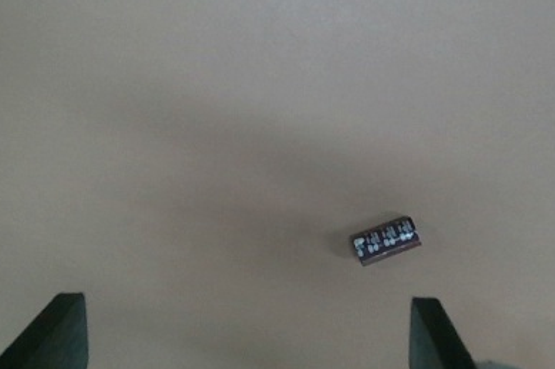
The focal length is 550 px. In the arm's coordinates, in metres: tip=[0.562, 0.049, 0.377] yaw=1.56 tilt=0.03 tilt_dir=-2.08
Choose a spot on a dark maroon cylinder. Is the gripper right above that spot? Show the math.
Dark maroon cylinder: pixel (388, 240)
Where the gripper would land: (287, 132)
Gap right in the picture ≈ 0.096 m
Gap up in the picture ≈ -0.102 m
Picture right, in the arm's axes = (cos(yaw), sin(yaw)) = (cos(1.56), sin(1.56)) = (0.011, 1.000)
Picture up, in the arm's axes = (-sin(yaw), cos(yaw)) = (-1.000, 0.011)
Move = gap right × picture right + gap up × picture up = 0.096 × (0.011, 1.000) + (-0.102) × (-1.000, 0.011) = (0.103, 0.095) m
Goal = tip + move = (0.562, 0.049) + (0.103, 0.095) = (0.665, 0.144) m
Length of the move = √(0.103² + 0.095²) = 0.140 m
Lined up (within 0.02 m)? 0.140 ≥ 0.02, so no
